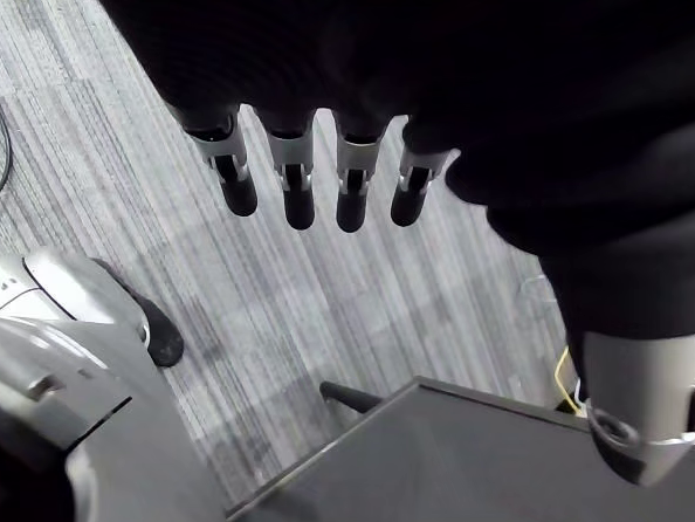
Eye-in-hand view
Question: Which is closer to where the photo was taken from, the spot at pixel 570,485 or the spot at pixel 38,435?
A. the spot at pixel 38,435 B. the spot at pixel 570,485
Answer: A

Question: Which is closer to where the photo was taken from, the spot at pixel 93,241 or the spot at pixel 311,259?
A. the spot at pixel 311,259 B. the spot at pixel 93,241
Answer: B

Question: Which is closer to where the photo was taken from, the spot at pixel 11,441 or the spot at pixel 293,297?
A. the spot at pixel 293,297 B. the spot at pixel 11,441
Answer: B

